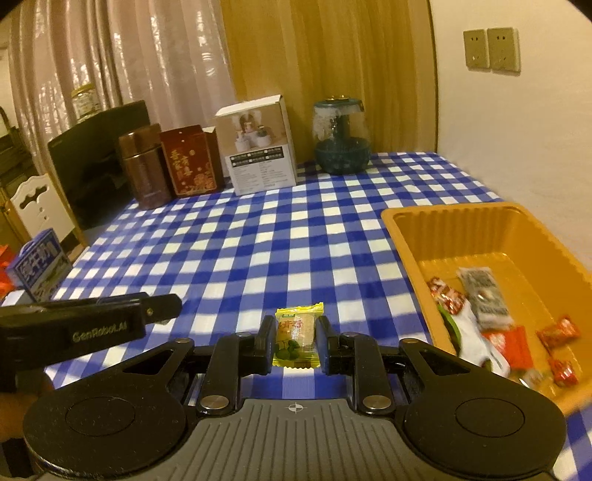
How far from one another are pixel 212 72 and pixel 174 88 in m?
0.235

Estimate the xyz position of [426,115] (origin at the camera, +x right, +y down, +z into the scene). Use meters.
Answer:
(0.340, -0.361, 0.593)

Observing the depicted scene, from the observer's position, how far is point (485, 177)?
46.1 cm

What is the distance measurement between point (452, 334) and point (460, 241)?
0.154 m

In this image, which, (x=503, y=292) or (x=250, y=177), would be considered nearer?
(x=503, y=292)

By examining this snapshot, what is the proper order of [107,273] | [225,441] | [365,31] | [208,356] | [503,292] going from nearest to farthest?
1. [225,441]
2. [208,356]
3. [503,292]
4. [107,273]
5. [365,31]

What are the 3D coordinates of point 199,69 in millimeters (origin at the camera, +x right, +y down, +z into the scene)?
(-506, -990, 1169)

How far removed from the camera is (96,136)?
2.105ft

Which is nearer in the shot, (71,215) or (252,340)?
(252,340)

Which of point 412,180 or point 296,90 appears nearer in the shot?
point 412,180

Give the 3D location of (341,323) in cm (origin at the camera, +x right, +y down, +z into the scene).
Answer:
(4.7, 6.8, 26.7)

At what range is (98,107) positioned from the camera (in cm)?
69.7

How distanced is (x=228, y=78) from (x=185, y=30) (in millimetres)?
401

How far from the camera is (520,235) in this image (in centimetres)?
26.9

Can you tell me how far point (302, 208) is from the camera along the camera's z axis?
1.569ft

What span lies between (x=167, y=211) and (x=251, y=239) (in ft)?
0.871

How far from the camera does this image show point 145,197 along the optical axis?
0.577 m

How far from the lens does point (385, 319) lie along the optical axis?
0.261 m

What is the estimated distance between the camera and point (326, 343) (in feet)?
0.327

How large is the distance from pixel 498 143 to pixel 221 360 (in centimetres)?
57.1

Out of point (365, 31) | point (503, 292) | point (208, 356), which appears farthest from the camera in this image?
point (365, 31)

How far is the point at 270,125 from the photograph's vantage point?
48.5 centimetres

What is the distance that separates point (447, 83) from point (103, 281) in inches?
32.92
